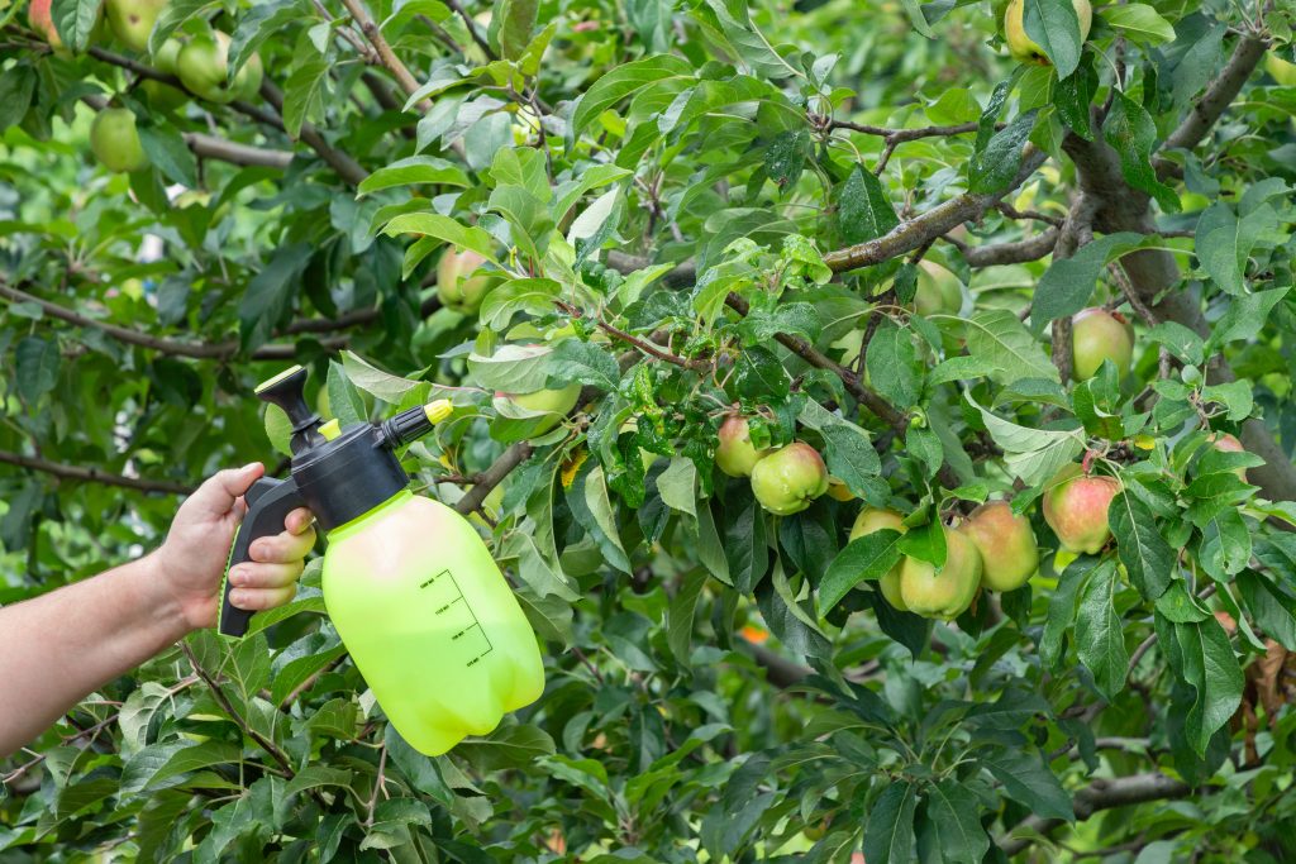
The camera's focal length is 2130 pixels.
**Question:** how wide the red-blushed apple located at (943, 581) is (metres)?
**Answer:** I'd say 0.066 metres.

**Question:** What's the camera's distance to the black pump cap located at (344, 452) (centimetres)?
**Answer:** I'd estimate 140.6 centimetres.

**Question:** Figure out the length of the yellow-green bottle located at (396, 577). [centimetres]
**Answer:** Around 26.7 centimetres, longest side.

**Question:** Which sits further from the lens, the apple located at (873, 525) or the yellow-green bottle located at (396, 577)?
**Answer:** The apple is the farther one.

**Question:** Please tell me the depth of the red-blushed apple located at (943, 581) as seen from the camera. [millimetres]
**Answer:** I'd estimate 1553 millimetres.

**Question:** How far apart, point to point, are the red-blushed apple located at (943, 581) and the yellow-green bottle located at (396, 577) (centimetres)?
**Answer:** Straight line: 42.1 centimetres.

